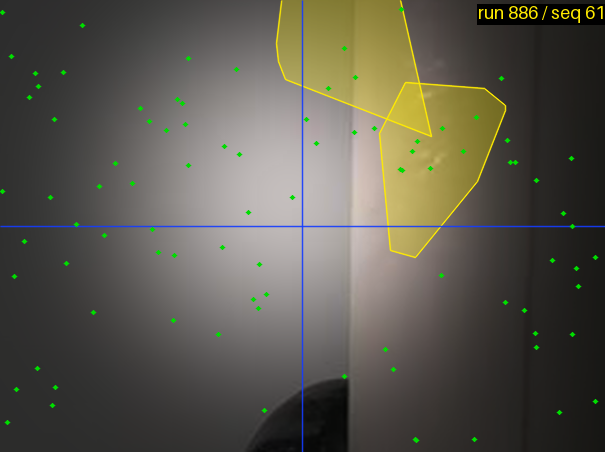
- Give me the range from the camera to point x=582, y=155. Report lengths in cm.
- approximately 5.8 cm
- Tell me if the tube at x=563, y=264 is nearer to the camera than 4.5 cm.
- no
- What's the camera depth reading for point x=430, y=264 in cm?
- approximately 6.3 cm
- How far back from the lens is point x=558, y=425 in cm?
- approximately 5.7 cm
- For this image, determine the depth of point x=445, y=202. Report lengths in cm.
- approximately 6.2 cm
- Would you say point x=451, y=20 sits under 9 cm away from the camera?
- yes
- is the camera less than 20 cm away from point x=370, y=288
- yes
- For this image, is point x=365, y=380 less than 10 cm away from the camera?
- yes
